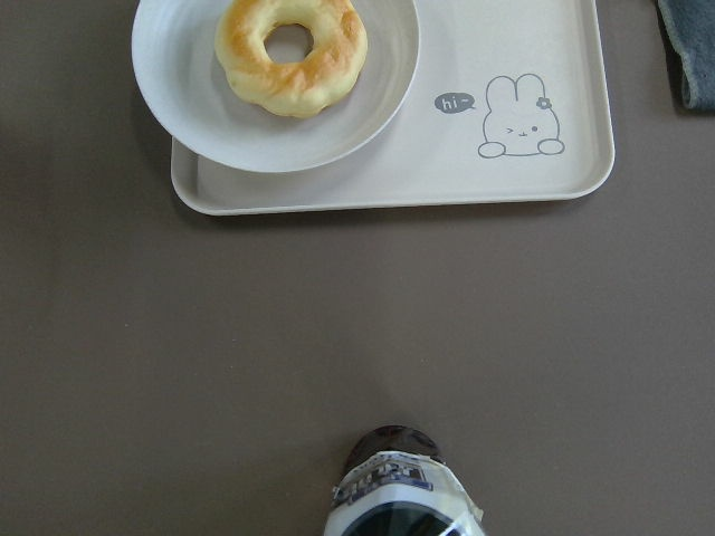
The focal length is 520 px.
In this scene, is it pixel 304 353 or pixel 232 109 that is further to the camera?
pixel 232 109

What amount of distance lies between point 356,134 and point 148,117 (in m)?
0.160

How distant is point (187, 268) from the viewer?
14.38 inches

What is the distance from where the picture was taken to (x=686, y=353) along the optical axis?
336 mm

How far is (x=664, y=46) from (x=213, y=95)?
1.081 ft

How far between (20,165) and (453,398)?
14.10 inches

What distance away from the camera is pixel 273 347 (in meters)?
0.352

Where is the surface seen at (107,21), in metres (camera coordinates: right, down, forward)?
(-0.197, -0.192, 0.404)

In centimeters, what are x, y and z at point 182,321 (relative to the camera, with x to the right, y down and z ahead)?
(-12.2, 3.8, 35.9)

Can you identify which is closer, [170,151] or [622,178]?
[622,178]

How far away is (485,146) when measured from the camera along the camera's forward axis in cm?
36.7

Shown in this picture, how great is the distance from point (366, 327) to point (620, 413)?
17.2cm

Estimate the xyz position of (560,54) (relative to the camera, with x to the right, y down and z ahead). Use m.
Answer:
(0.147, -0.155, 0.376)

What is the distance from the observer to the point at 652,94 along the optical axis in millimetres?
368

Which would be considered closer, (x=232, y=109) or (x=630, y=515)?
(x=630, y=515)

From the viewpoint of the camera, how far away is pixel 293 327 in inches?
13.92

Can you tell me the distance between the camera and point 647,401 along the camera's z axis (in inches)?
13.07

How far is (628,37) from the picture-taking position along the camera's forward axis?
1.239ft

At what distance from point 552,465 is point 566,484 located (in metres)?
0.014

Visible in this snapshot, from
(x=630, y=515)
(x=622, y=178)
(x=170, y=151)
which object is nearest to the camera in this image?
(x=630, y=515)

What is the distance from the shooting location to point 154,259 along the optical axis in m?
0.368

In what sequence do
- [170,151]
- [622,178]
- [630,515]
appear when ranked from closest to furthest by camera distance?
[630,515] → [622,178] → [170,151]
